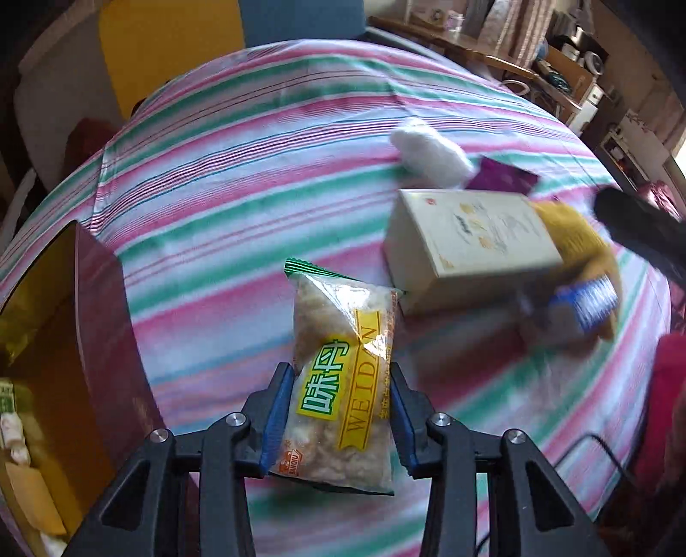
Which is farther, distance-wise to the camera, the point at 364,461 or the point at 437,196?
the point at 437,196

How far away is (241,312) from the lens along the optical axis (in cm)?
14.8

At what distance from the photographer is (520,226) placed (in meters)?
0.128

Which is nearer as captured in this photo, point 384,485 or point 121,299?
point 384,485

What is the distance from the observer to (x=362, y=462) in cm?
8.6

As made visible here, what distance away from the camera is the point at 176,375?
0.426 feet

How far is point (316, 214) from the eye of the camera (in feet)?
0.588

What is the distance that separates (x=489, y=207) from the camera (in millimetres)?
132

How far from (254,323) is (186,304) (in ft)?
0.157

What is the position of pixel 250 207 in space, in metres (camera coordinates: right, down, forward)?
(-0.064, -0.067, 0.179)

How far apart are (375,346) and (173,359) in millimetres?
118

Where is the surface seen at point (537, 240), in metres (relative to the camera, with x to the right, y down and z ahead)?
(0.122, -0.036, 0.124)

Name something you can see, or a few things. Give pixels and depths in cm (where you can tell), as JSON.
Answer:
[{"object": "open box", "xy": [51, 342]}, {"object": "snack packet", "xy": [343, 363], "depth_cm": 10.2}, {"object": "striped tablecloth", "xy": [240, 179], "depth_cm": 18.9}]

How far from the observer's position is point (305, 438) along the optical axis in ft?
0.300

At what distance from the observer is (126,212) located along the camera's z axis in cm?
17.5

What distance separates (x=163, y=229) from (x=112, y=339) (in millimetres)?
98

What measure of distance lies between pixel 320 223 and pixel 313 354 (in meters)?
0.101

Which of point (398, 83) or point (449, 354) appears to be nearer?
point (449, 354)
